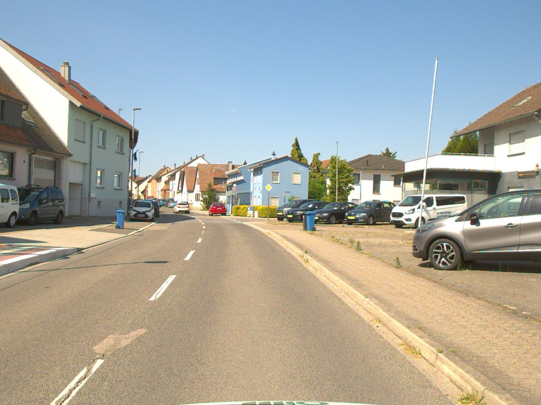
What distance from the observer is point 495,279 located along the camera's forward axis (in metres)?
9.48

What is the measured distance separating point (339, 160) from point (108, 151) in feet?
65.9

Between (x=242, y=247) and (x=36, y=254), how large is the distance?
22.7 ft

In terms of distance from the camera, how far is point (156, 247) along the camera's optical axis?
17.9 m

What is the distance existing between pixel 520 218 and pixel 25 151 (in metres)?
25.9

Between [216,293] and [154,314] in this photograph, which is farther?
[216,293]

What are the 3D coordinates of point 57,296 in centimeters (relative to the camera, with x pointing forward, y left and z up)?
(859, 338, -143)

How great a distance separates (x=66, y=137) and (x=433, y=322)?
31974 mm

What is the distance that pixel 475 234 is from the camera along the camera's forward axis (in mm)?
11072

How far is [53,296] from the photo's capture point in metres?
8.80

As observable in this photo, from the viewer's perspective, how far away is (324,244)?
17720mm

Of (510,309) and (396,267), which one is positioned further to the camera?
(396,267)

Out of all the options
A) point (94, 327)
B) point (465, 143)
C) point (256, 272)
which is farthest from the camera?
point (465, 143)

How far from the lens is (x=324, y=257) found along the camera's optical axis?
45.3ft

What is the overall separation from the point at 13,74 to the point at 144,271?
27.5m

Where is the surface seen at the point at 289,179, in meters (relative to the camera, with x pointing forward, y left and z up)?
(62.82, -2.17, 2.56)

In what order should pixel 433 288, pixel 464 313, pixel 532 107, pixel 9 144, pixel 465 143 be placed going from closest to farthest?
1. pixel 464 313
2. pixel 433 288
3. pixel 9 144
4. pixel 532 107
5. pixel 465 143

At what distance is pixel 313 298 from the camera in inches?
344

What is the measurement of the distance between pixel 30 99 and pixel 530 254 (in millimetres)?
31813

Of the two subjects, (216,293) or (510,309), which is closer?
(510,309)

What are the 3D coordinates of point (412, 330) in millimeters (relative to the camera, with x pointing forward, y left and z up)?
(6291, -1623, -1396)

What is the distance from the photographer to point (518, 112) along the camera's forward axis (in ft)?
110

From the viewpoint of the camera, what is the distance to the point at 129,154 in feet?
155
